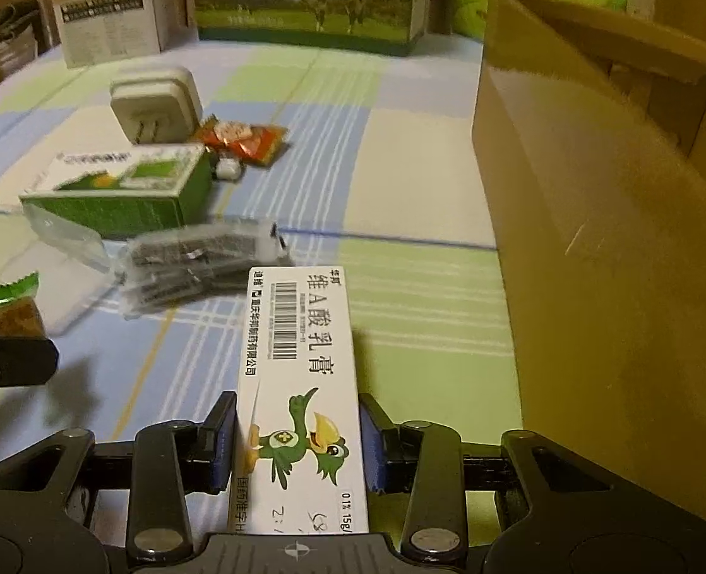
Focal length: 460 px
Operator: What is the depth value of the surface at (683, 430)?
Options: 121 mm | 76 mm
Robot: 76 mm
Operator: Which is at less depth: the surface at (2, 267) or the surface at (59, 407)?
Options: the surface at (59, 407) | the surface at (2, 267)
Robot: the surface at (59, 407)
Operator: Would the surface at (511, 237) be farther from the viewpoint than the surface at (582, 552)?
Options: Yes | No
Robot: Yes
Operator: How far is the surface at (582, 552) from the surface at (594, 509)?
Robot: 11 mm
